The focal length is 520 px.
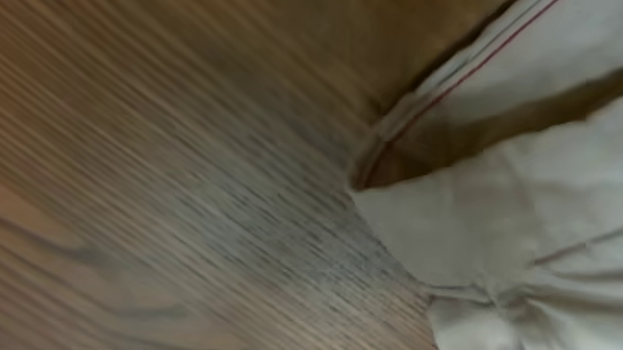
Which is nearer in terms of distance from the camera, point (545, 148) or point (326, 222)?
point (545, 148)

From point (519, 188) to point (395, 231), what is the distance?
4.1 cm

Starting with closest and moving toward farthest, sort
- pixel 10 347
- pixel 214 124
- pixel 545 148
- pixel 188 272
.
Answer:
pixel 545 148, pixel 214 124, pixel 188 272, pixel 10 347

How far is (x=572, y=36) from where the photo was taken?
0.138 meters

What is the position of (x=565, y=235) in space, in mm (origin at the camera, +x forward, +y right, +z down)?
(155, 80, 19)

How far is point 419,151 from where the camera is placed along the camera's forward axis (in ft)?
0.521

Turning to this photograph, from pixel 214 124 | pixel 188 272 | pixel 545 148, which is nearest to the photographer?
pixel 545 148

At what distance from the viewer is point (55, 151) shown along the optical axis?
0.187m

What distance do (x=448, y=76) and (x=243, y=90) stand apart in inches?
2.45

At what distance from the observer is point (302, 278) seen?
0.185 meters

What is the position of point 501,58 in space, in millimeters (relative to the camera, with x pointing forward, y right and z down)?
(144, 54, -33)

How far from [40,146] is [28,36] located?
3.6 centimetres

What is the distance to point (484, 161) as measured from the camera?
0.152m

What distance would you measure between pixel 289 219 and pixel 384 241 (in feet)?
0.108

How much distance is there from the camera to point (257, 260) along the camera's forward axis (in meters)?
0.186

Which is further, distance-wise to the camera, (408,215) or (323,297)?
(323,297)

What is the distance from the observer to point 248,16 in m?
0.157

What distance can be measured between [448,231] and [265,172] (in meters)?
0.062

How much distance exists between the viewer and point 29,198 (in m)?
0.197

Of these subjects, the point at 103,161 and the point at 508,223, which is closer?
the point at 508,223

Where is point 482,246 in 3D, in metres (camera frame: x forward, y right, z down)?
(0.160, 0.054, 0.023)

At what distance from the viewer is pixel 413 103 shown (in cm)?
15.4

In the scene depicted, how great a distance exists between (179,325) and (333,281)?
6.4 cm
